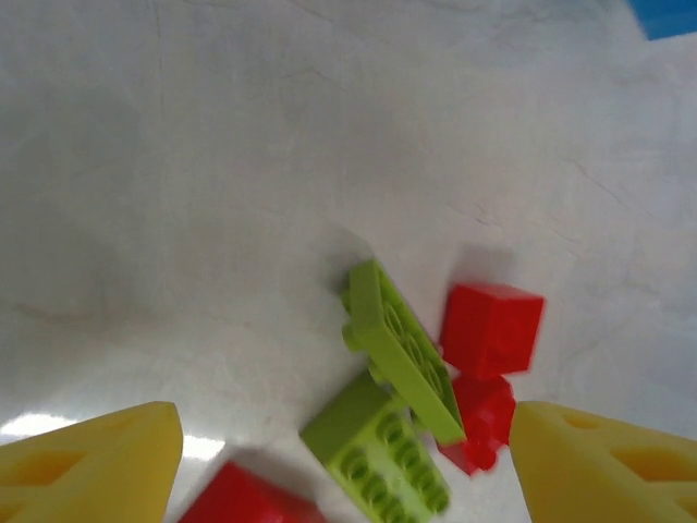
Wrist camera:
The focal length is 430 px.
**Question:** depth check: the tilted green plate near (399, 350) vs the small red square near (491, 327), which is farther
Options: the small red square | the tilted green plate
**Answer:** the small red square

**Question:** Find the distance between the spot at pixel (321, 461) and the camera.
Options: 13.5 centimetres | 22.5 centimetres
**Answer:** 13.5 centimetres

**Question:** How long would a straight line from the small red square near (491, 327) to the tilted green plate near (399, 350) be?
Options: 5.1 centimetres | 3.0 centimetres
**Answer:** 5.1 centimetres

**Question:** What distance separates the spot at pixel (92, 316) from the camera?
Options: 10.5 centimetres | 7.4 centimetres | 5.2 centimetres | 3.6 centimetres
**Answer:** 10.5 centimetres

**Question:** Which is farther out, the spot at pixel (488, 137) or the spot at pixel (414, 365)?
Options: the spot at pixel (414, 365) | the spot at pixel (488, 137)
**Answer:** the spot at pixel (488, 137)

**Question:** Is the spot at pixel (271, 154) more in the foreground than the spot at pixel (558, 394)?
Options: No | Yes
**Answer:** Yes

**Question:** How far does the camera sit from the spot at pixel (222, 382)?
Options: 1.7 centimetres | 3.3 centimetres | 12.8 centimetres | 6.5 centimetres
**Answer:** 12.8 centimetres

